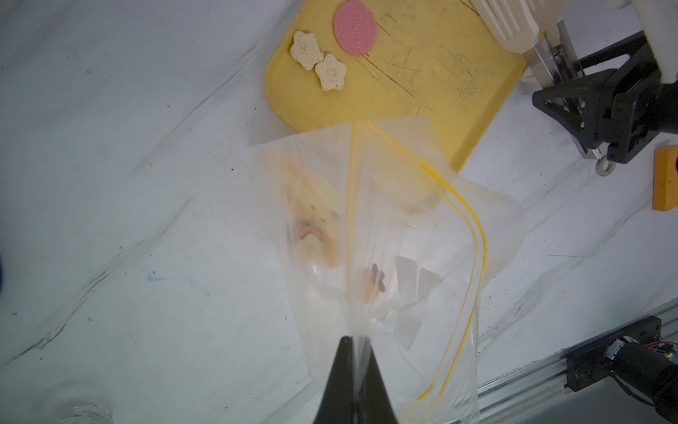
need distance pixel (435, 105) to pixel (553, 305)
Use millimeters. 344 mm
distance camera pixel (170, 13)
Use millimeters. 196 mm
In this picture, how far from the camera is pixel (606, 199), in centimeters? 35.0 cm
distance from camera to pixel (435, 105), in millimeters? 263 mm
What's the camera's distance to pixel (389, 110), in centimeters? 25.2 cm
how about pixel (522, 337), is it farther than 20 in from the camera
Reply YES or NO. NO
